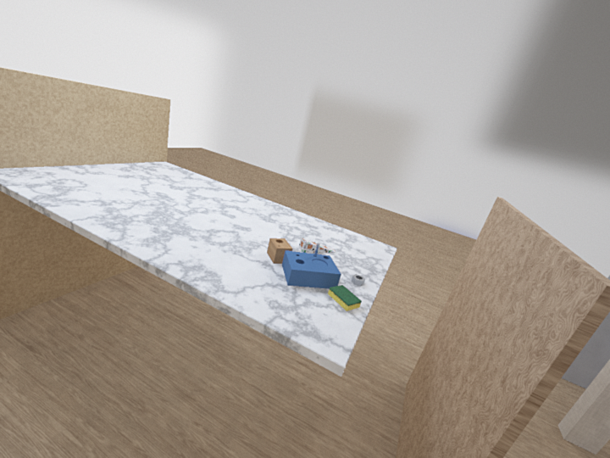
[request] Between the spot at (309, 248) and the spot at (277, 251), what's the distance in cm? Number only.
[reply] 18.8
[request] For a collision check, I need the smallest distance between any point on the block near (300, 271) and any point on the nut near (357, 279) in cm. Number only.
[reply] 7.4
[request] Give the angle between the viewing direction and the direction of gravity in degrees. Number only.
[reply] 70
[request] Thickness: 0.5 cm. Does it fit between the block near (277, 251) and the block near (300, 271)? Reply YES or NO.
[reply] YES
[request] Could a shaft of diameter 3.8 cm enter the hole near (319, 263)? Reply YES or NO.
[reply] YES
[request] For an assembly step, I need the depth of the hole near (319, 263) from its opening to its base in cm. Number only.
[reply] 0.3
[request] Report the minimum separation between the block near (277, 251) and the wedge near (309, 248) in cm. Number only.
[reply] 8.8
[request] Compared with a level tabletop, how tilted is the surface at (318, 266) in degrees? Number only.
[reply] 3
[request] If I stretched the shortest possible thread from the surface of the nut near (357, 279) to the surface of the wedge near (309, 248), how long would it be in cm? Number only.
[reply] 18.8
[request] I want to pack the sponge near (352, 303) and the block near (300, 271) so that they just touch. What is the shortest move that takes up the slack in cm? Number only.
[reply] 1.1
